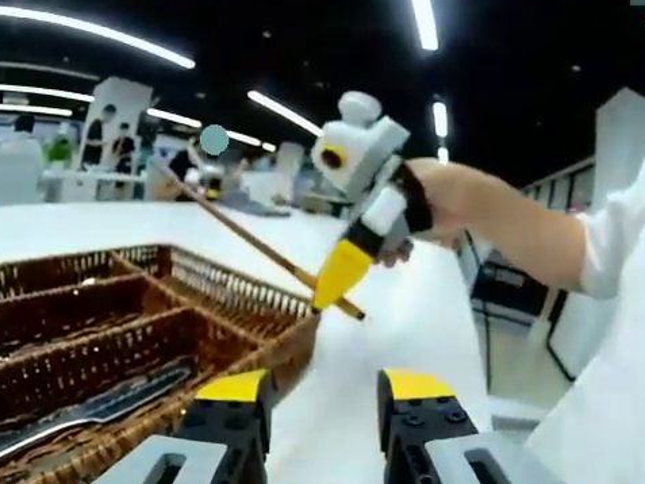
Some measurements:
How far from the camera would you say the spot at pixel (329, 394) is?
Looks like 21.7 cm.
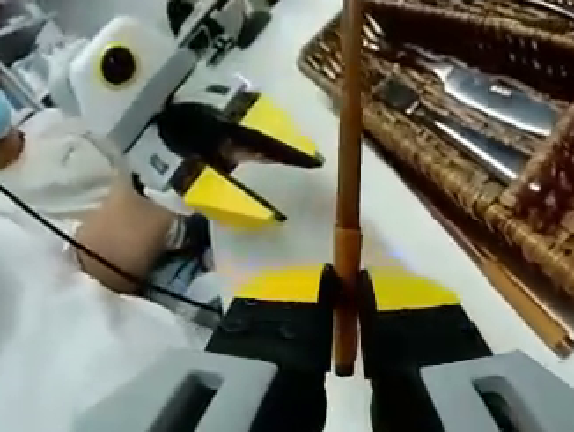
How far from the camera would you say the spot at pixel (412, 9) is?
Looks like 22.0 cm.
